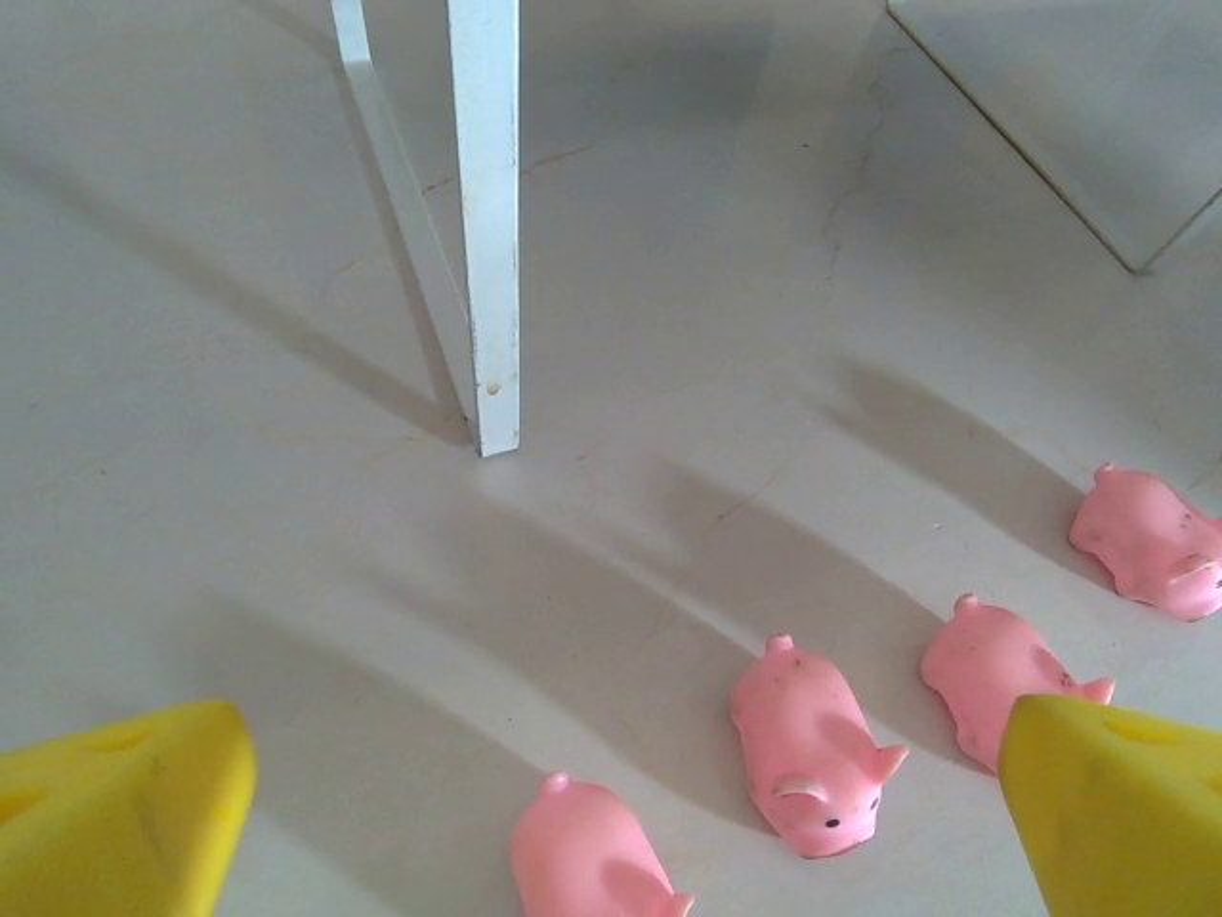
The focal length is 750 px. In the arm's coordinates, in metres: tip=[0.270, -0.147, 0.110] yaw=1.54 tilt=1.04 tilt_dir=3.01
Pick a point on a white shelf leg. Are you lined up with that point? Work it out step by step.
White shelf leg: pixel (487, 230)
Where the gripper would land, going straight down: (571, 821)
Error right in the image ≈ -0.025 m
Error up in the image ≈ 0.099 m
Image right, in the arm's axes = (cos(yaw), sin(yaw)) = (cos(1.54), sin(1.54)) = (0.031, 1.000)
Image up, in the arm's axes = (-sin(yaw), cos(yaw)) = (-1.000, 0.031)
Move = error right · image right + error up · image up = -0.025 · (0.031, 1.000) + 0.099 · (-1.000, 0.031) = (-0.100, -0.022) m
New position = tip + move = (0.270, -0.147) + (-0.100, -0.022) = (0.170, -0.169) m
Distance to move = √((-0.100)² + (-0.022)²) = 0.102 m
Lined up (within 0.02 m)? 0.102 ≥ 0.02, so no
